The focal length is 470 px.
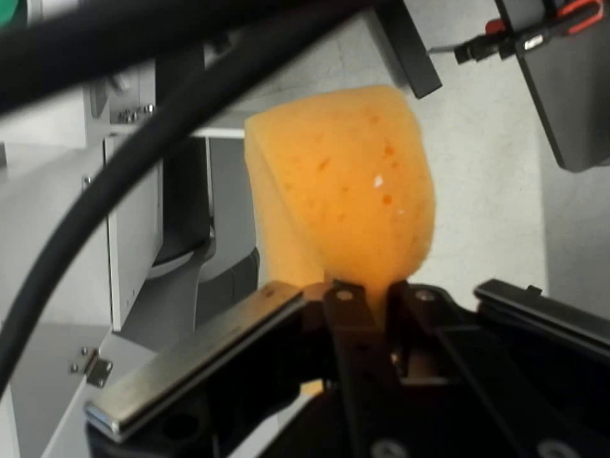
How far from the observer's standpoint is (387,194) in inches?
5.42

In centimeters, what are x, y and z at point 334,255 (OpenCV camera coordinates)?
(0.9, 0.8, 14.1)

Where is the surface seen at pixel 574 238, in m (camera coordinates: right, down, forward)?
(0.849, 0.029, 1.521)

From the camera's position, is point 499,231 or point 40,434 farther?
point 499,231

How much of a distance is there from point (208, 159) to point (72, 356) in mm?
336

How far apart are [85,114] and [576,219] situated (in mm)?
1511

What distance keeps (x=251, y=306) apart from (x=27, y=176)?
313 mm

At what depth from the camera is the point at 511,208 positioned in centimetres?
146.4

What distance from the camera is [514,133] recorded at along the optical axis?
137.5cm

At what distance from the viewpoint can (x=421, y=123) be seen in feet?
4.407

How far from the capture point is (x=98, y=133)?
0.436m

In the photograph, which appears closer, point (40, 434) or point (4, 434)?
point (4, 434)

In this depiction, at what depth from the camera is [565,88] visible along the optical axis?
54.1 cm

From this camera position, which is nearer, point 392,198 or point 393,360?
point 393,360

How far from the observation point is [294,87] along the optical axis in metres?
1.306

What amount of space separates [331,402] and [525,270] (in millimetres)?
1624

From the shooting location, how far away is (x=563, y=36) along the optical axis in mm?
515
